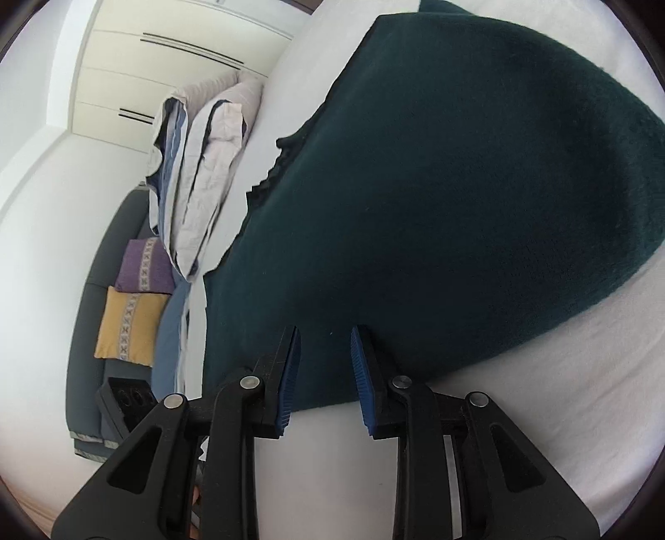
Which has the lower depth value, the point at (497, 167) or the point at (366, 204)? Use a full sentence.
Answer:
From the camera's viewpoint, the closer of the point at (497, 167) and the point at (366, 204) is the point at (497, 167).
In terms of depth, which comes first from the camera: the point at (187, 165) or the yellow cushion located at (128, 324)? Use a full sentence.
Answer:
In the depth comparison of the point at (187, 165) and the yellow cushion located at (128, 324), the closer one is the point at (187, 165).
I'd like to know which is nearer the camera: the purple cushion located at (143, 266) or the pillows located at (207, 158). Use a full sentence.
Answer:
Comparing the purple cushion located at (143, 266) with the pillows located at (207, 158), the nearer to the camera is the pillows.
